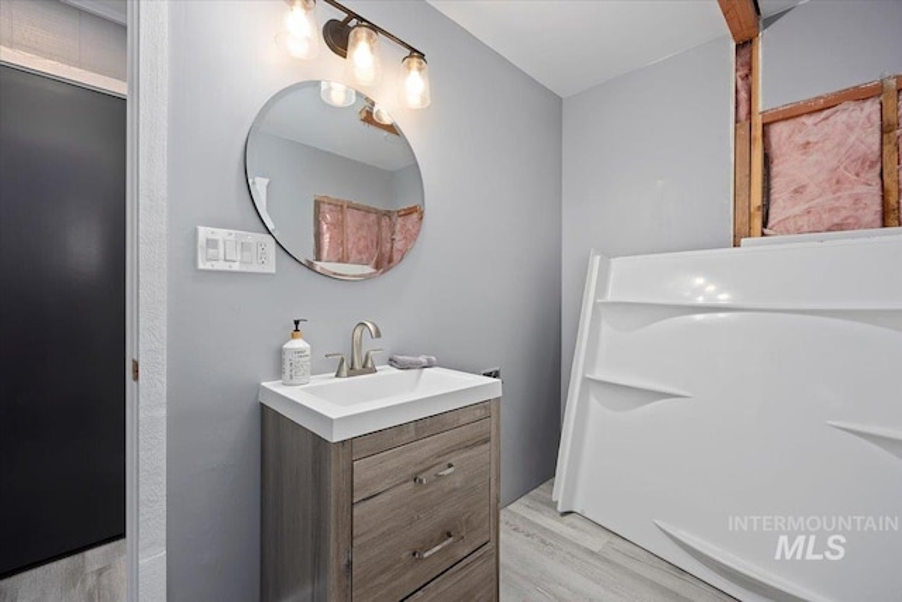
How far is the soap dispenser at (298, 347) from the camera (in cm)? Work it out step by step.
Opposite edges: (296, 318), (296, 385)
Physical size ≈ 22.1 cm
Apparent size = 385 − 318 = 67 px
Focal length ≈ 380 px
Distance = focal length × physical size / apparent size = 380 × 22.1 / 67 = 125.3 cm
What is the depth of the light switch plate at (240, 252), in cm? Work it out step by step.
Opposite edges: (196, 247), (276, 252)
Physical size ≈ 25.2 cm
Apparent size = √((276 − 196)² + (252 − 247)²) = 80 px
Distance = focal length × physical size / apparent size = 380 × 25.2 / 80 = 119.7 cm
